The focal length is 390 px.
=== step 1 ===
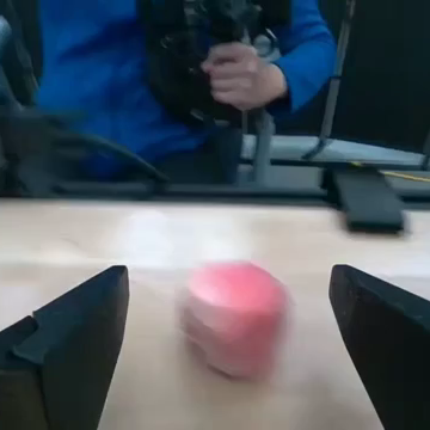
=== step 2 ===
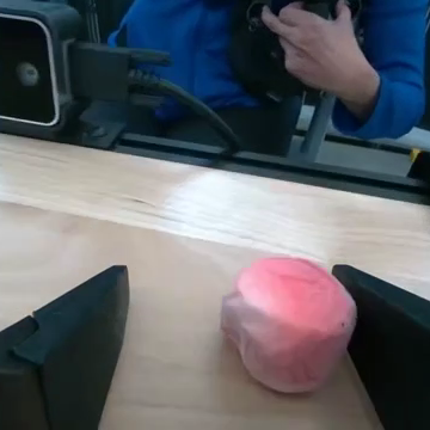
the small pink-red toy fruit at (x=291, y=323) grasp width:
0.027 metres
